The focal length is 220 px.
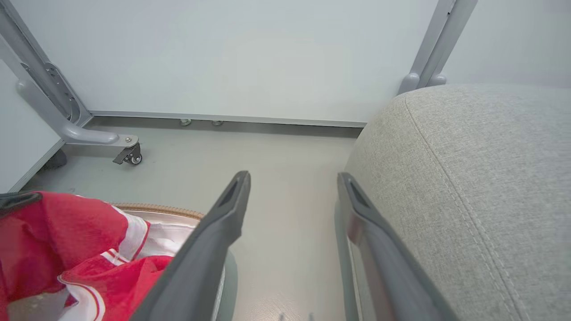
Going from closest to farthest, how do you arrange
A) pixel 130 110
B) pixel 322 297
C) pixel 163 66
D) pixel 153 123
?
pixel 322 297 < pixel 163 66 < pixel 130 110 < pixel 153 123

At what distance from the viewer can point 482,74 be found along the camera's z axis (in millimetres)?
526

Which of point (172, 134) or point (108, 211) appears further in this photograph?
point (172, 134)

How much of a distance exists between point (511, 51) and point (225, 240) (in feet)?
2.396

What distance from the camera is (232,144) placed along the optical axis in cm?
69.4

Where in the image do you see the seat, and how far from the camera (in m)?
(468,156), 0.202 m

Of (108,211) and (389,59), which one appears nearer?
(108,211)

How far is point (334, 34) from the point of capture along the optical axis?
483mm

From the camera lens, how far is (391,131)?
27.9 cm

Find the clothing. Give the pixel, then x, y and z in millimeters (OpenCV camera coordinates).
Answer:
(54, 231), at (-284, 89, 255)

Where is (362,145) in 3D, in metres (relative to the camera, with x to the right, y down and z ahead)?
(0.119, -0.021, 0.340)

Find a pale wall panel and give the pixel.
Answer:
(268, 54)

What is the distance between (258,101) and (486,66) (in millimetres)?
575

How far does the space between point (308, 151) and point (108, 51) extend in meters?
0.594

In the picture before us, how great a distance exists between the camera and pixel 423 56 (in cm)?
50.7

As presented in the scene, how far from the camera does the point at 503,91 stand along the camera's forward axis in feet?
0.859

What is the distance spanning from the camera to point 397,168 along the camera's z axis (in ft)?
0.813

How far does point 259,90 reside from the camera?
1.957 feet

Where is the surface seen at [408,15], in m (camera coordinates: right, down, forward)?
(0.259, -0.302, 0.448)

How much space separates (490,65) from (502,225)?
556mm
